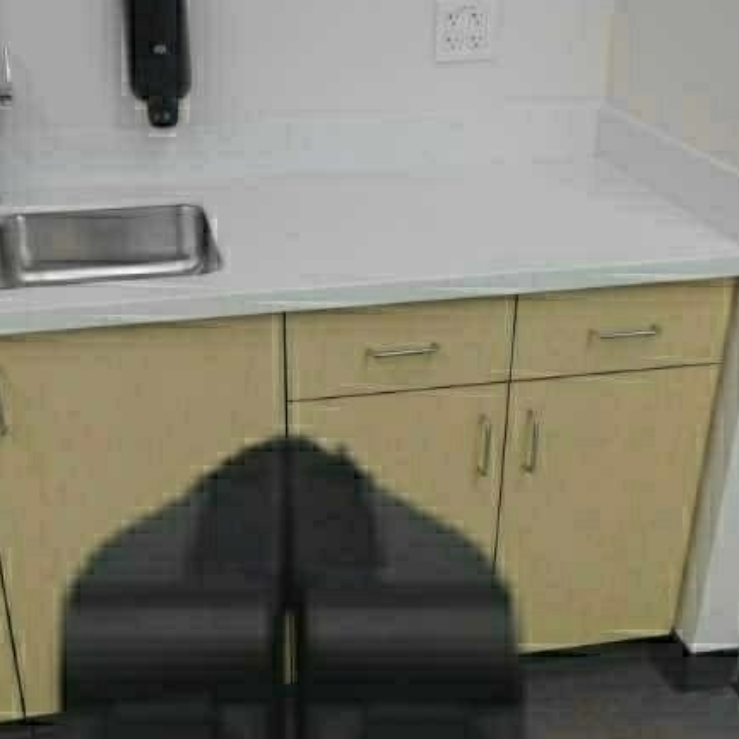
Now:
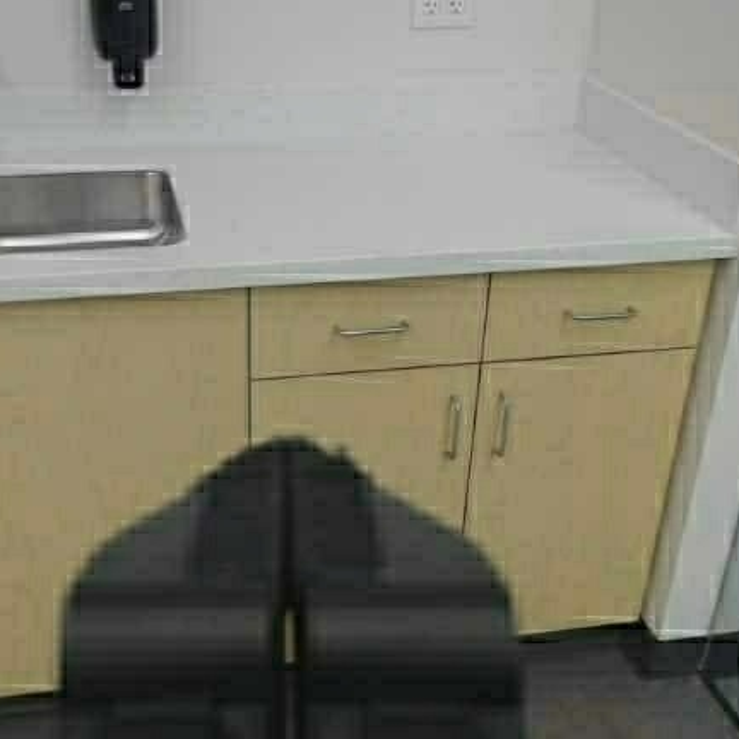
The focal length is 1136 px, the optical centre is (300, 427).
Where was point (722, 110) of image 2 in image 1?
out of view
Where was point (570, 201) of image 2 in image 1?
[593, 223]
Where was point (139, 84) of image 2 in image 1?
[173, 123]
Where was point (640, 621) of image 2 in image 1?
[672, 635]
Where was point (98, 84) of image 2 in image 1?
[136, 124]
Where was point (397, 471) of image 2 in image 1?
[428, 486]
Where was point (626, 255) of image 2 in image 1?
[649, 274]
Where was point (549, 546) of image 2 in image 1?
[581, 561]
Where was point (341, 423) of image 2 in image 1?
[375, 442]
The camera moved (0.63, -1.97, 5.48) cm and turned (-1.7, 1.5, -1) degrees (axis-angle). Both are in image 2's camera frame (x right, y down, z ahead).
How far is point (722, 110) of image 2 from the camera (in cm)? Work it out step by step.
Match in image 1: out of view, so can't triangulate
Estimated depth ≈ 155.5 cm
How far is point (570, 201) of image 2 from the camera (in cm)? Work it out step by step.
Match in image 1: (593, 223)
Lens distortion: small
With the camera's turn undone = (593, 223) rotated by (1.7, -1.5, 1) degrees = (567, 194)
Disparity in y = 194 − 201 = -7 px, too small to triangulate
Estimated depth ≈ 165.6 cm
